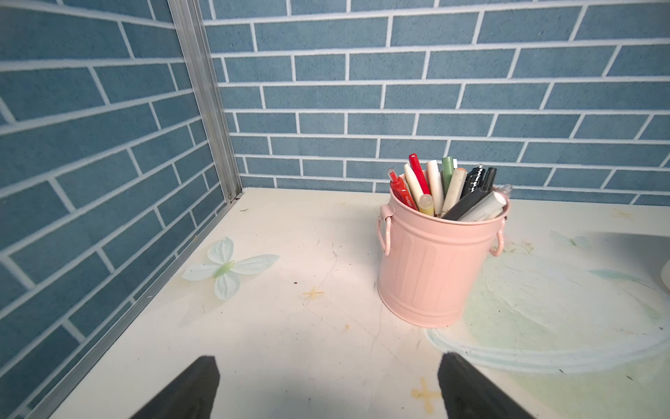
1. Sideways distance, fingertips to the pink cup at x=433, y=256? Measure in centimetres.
8.6 right
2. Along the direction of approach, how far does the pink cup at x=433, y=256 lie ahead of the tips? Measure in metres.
0.095
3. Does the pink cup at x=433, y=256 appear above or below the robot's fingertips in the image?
above
